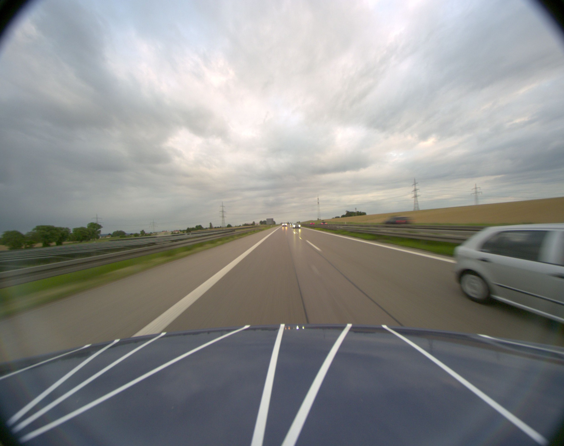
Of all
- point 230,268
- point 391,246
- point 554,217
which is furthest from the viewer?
point 554,217

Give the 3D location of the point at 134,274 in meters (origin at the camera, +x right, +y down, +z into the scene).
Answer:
(-5.17, 1.71, 6.87)

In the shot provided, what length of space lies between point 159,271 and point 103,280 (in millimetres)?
1603

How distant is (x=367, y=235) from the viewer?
18.0 meters

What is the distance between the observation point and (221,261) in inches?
360

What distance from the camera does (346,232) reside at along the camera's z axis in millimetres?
23779

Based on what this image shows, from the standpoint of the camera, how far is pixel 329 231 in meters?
30.5

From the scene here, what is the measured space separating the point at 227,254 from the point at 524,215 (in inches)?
2752

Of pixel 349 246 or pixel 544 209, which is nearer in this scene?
pixel 349 246

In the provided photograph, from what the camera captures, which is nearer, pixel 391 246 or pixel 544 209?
pixel 391 246

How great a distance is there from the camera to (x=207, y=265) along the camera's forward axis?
8347 mm

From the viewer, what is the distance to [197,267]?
8.01 metres

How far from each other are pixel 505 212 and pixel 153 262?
8694 cm

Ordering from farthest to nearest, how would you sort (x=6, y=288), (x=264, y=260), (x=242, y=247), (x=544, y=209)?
1. (x=544, y=209)
2. (x=242, y=247)
3. (x=264, y=260)
4. (x=6, y=288)

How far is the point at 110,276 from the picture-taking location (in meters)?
6.97

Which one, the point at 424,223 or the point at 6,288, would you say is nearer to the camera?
the point at 6,288

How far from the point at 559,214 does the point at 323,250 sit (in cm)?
6198

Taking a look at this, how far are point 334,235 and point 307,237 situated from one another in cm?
372

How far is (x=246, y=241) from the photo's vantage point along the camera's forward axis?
61.8ft

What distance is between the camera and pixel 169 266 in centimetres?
834

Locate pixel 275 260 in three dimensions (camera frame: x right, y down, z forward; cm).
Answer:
(-36, 157, 880)

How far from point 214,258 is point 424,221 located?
83.2 feet

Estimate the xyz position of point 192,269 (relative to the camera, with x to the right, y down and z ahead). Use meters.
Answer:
(-3.50, 1.71, 7.65)
